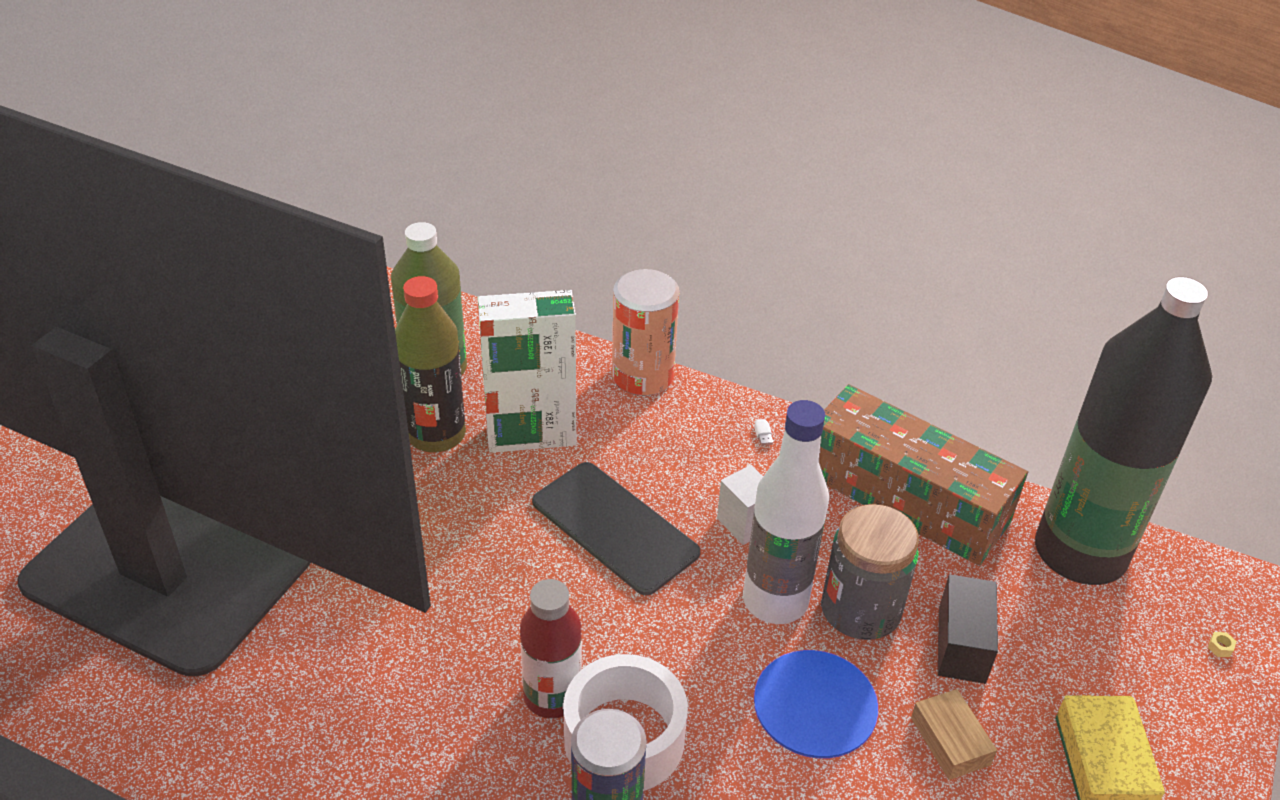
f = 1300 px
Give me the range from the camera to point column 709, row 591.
About 117.8 centimetres from the camera.
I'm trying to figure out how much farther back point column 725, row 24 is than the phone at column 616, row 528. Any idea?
Something like 204.6 centimetres.
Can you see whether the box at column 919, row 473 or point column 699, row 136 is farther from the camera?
Point column 699, row 136 lies farther out.
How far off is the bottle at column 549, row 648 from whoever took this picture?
The bottle at column 549, row 648 sits about 101.2 centimetres away.
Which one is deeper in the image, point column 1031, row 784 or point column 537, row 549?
Point column 537, row 549, I'd say.
